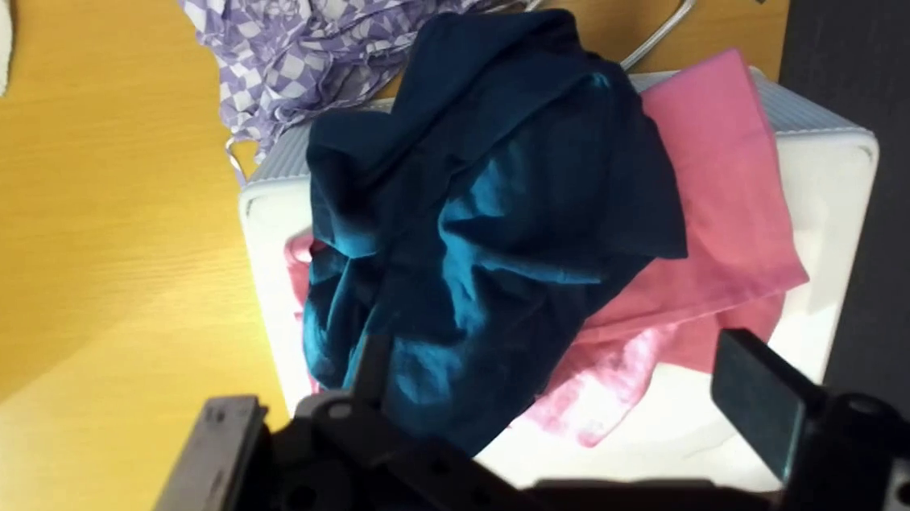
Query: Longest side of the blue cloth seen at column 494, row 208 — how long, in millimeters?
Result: 223mm
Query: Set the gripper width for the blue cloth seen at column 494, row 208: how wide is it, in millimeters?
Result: 159mm
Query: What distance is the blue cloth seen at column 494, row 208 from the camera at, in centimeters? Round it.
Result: 28cm
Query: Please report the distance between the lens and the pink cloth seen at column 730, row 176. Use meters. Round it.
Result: 0.30m
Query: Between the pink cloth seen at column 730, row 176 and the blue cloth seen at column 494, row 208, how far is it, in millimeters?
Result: 124mm
